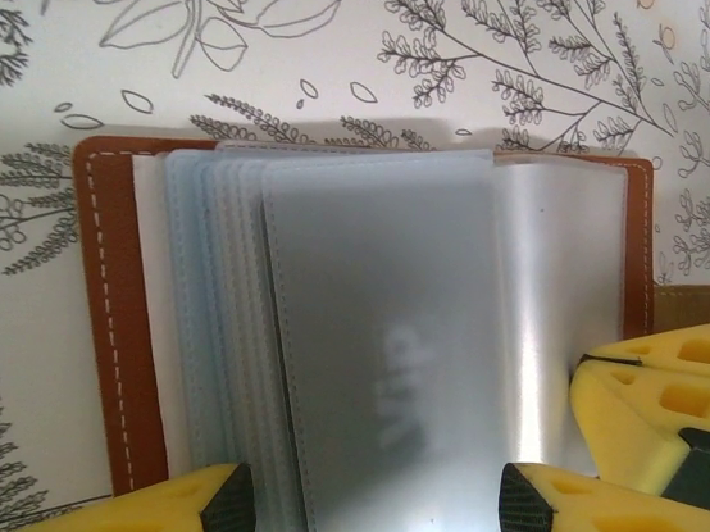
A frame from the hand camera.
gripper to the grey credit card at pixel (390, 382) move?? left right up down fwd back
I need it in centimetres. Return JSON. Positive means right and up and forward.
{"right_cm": 0.3, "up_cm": 1.2, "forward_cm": 1.7}
